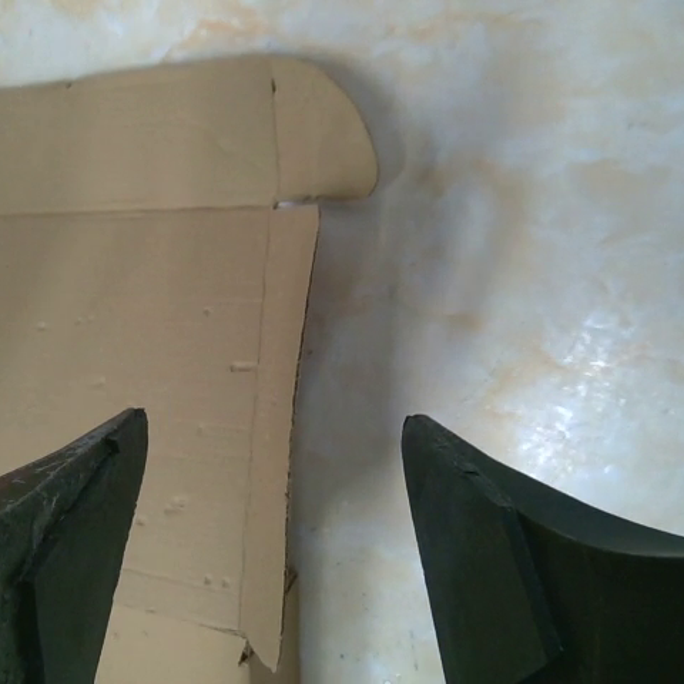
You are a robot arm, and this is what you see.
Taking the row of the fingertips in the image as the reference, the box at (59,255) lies above it.
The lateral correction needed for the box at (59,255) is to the left.
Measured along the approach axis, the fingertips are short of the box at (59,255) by 13.6 cm.
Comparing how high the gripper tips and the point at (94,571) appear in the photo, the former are higher.
